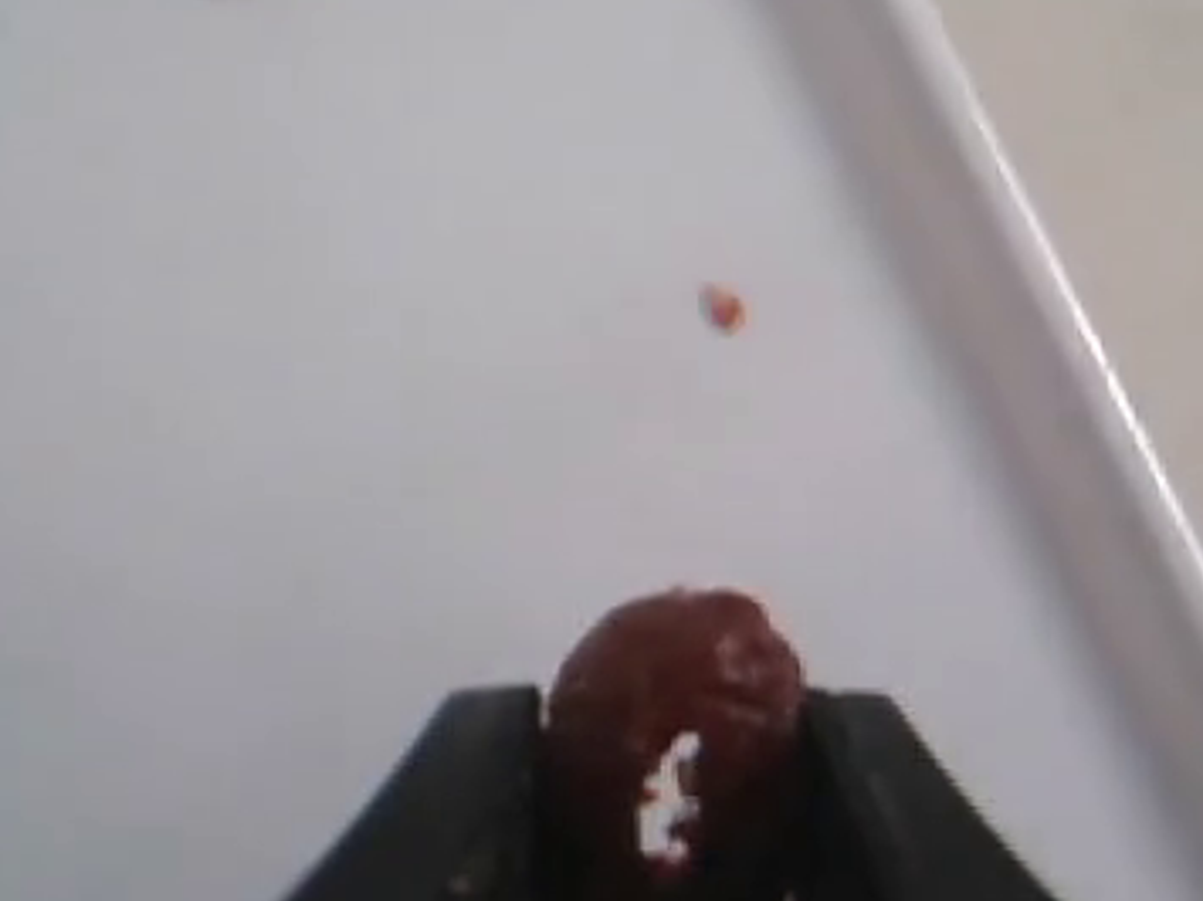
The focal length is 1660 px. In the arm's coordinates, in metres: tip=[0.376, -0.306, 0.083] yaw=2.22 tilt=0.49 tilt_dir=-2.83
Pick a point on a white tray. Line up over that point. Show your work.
White tray: at (133, 377)
Going straight down, the gripper lands at: (689, 811)
Error right in the image ≈ -0.053 m
Error up in the image ≈ 0.040 m
Image right, in the arm's axes = (cos(yaw), sin(yaw)) = (cos(2.22), sin(2.22)) = (-0.605, 0.797)
Image up, in the arm's axes = (-sin(yaw), cos(yaw)) = (-0.797, -0.605)
Move = error right * image right + error up * image up = -0.053 * (-0.605, 0.797) + 0.040 * (-0.797, -0.605) = (0.000, -0.066) m
Goal = tip + move = (0.376, -0.306) + (0.000, -0.066) = (0.376, -0.372) m
Distance to move = sqrt(0.000^2 + (-0.066)^2) = 0.066 m
Lined up to begin with (within 0.02 m)? 0.066 >= 0.02, so no
